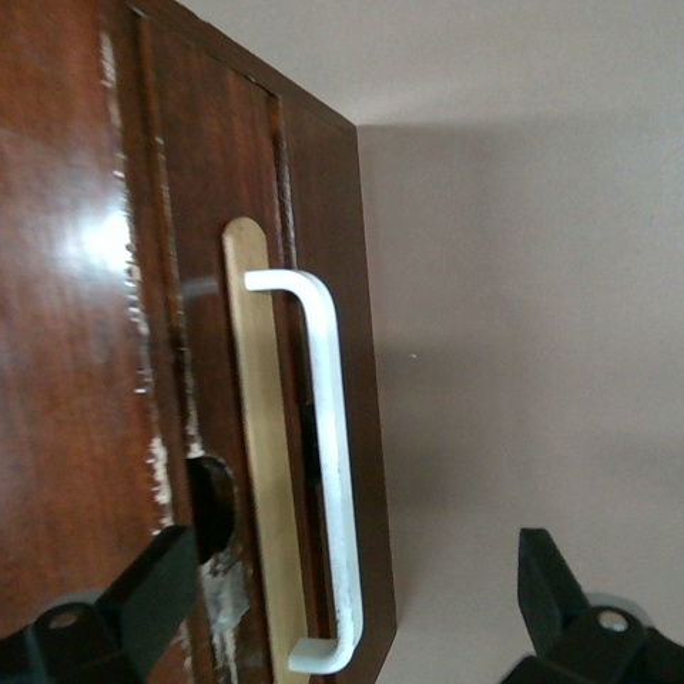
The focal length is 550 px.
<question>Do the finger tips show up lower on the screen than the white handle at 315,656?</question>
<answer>no</answer>
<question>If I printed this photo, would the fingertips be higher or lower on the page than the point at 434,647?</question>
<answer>higher</answer>
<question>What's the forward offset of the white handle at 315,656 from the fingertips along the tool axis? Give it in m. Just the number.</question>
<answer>0.053</answer>
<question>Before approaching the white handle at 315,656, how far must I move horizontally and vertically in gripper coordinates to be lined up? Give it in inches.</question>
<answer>left by 0.8, down by 2.7</answer>
